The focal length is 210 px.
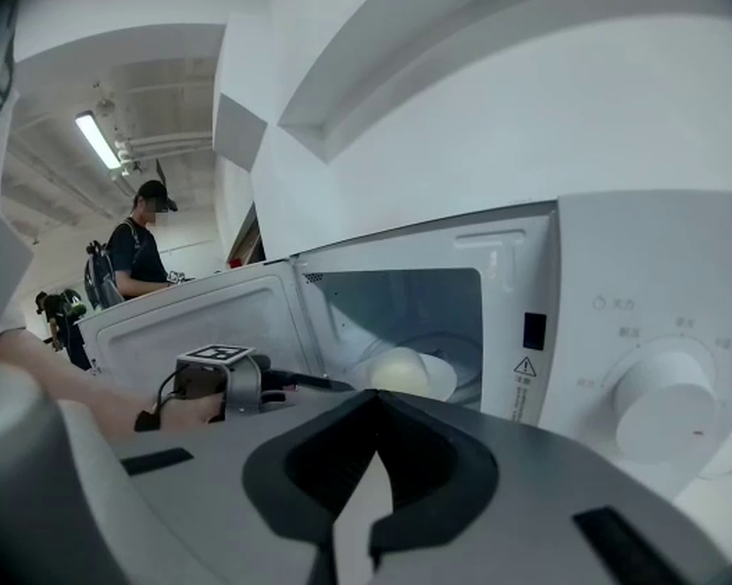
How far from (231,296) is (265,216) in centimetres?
62.7

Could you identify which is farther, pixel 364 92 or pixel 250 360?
pixel 364 92

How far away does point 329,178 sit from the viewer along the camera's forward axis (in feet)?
2.218

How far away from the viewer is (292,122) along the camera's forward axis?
572mm

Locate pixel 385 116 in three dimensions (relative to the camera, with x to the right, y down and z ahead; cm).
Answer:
(4.1, -43.7, 42.4)

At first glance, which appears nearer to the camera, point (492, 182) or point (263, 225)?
point (492, 182)

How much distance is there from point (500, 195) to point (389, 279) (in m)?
0.274

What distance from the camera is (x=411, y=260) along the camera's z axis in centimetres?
14.4

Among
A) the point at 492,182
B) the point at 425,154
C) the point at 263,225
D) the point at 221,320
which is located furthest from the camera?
the point at 263,225

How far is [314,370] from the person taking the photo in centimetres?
35.3

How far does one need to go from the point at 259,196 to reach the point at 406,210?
0.686 meters

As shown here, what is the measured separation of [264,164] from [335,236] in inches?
15.03

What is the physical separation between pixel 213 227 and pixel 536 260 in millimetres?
5718

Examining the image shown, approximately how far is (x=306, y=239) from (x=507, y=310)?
25.54 inches

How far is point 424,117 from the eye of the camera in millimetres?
353

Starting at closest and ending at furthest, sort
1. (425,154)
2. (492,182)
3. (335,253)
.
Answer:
(335,253) < (492,182) < (425,154)

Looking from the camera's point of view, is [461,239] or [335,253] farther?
[335,253]

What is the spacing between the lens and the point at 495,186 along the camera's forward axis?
0.304 metres

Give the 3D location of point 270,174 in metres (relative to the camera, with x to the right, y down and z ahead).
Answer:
(-0.330, -0.395, 0.626)

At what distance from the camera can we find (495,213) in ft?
0.293

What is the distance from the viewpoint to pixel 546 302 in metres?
0.080

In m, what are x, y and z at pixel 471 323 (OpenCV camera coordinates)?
(0.192, 0.057, 0.355)

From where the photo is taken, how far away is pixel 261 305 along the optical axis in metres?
0.304
